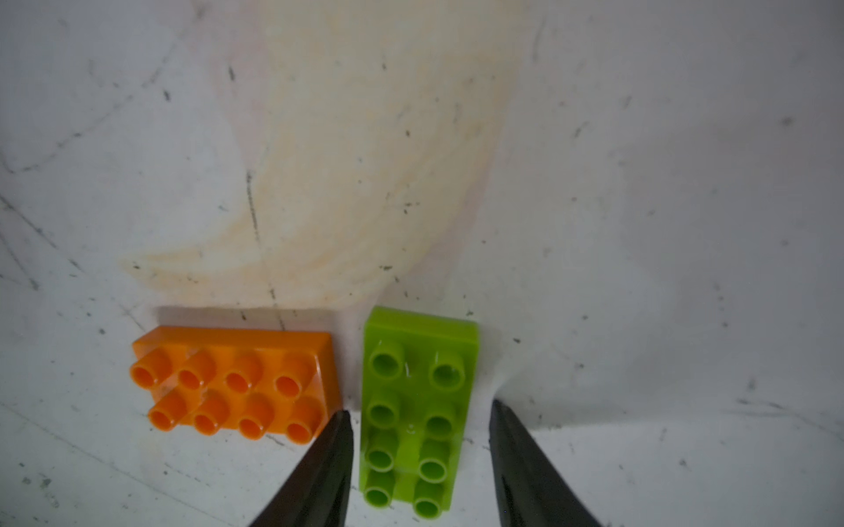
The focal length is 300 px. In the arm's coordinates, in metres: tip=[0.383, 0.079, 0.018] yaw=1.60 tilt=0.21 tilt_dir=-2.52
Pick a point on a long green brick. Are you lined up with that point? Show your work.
Long green brick: pixel (419, 361)
Going straight down, the gripper lands at: (419, 426)
Gap right in the image ~ 0.000 m
Gap up in the image ~ 0.028 m
Image right, in the arm's axes = (cos(yaw), sin(yaw)) = (cos(1.60), sin(1.60)) = (-0.029, 1.000)
Image up, in the arm's axes = (-sin(yaw), cos(yaw)) = (-1.000, -0.029)
Move = gap right * image right + gap up * image up = 0.000 * (-0.029, 1.000) + 0.028 * (-1.000, -0.029) = (-0.028, -0.001) m
New position = tip + move = (0.383, 0.079) + (-0.028, -0.001) = (0.355, 0.078) m
Length of the move = sqrt((-0.028)**2 + (-0.001)**2) = 0.028 m
Lined up (within 0.02 m)? 0.028 >= 0.02, so no
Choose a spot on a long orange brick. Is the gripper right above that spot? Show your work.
Long orange brick: pixel (237, 383)
Going straight down, the gripper lands at: (419, 426)
Gap right in the image ~ -0.055 m
Gap up in the image ~ 0.016 m
Image right, in the arm's axes = (cos(yaw), sin(yaw)) = (cos(1.60), sin(1.60)) = (-0.029, 1.000)
Image up, in the arm's axes = (-sin(yaw), cos(yaw)) = (-1.000, -0.029)
Move = gap right * image right + gap up * image up = -0.055 * (-0.029, 1.000) + 0.016 * (-1.000, -0.029) = (-0.014, -0.055) m
New position = tip + move = (0.383, 0.079) + (-0.014, -0.055) = (0.369, 0.024) m
Length of the move = sqrt((-0.014)**2 + (-0.055)**2) = 0.057 m
Lined up (within 0.02 m)? 0.057 >= 0.02, so no
